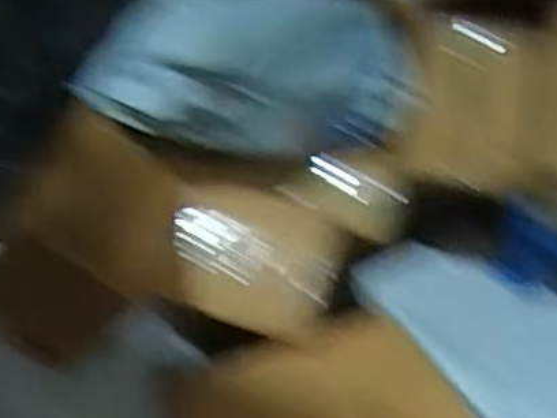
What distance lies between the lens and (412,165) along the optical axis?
0.679m

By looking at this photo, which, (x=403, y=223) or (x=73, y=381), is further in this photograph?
(x=403, y=223)

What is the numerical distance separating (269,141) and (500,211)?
0.637 ft

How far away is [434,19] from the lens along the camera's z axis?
0.652 m

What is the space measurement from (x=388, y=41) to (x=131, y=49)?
0.206m

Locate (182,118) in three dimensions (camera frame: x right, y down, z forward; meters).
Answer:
(-0.074, -0.070, 0.637)

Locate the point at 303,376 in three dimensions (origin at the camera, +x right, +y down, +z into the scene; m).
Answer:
(0.019, 0.125, 0.623)

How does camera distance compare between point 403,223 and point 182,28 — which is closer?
point 182,28

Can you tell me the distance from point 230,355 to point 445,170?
22.4cm

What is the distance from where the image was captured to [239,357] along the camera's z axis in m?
0.643

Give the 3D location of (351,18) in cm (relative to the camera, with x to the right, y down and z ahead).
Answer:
(6.0, -15.6, 67.2)

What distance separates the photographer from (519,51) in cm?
63.0

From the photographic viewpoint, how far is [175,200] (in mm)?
683

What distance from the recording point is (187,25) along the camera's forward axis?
2.077ft

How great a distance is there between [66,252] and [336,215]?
22.8 cm

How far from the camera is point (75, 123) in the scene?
65.6 centimetres

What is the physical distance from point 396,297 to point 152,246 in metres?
0.213

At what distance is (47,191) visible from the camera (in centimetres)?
67.2

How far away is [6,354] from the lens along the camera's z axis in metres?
0.640

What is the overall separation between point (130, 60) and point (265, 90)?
0.349 feet

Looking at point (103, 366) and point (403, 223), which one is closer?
point (103, 366)
